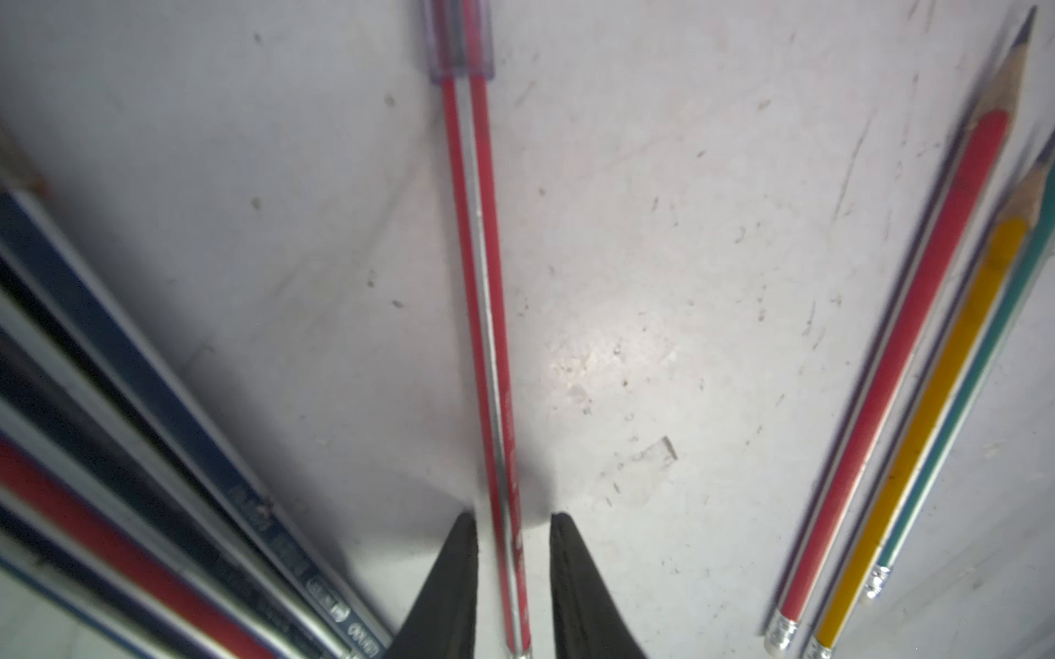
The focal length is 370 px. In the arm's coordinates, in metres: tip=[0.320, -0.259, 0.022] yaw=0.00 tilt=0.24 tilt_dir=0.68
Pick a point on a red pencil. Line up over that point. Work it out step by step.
Red pencil: pixel (485, 286)
Spot straight below the gripper: (517, 521)
Error right in the image ~ -0.007 m
Error up in the image ~ 0.061 m
Image right, in the arm's axes = (cos(yaw), sin(yaw)) = (cos(0.00), sin(0.00)) = (1.000, 0.000)
Image up, in the arm's axes = (-sin(yaw), cos(yaw)) = (0.000, 1.000)
Move = error right * image right + error up * image up = -0.007 * (1.000, 0.000) + 0.061 * (0.000, 1.000) = (-0.007, 0.061) m
New position = tip + move = (0.320, -0.259) + (-0.007, 0.061) = (0.313, -0.198) m
Distance to move = sqrt((-0.007)**2 + 0.061**2) = 0.061 m
Lined up already (within 0.02 m)? 0.061 >= 0.02, so no
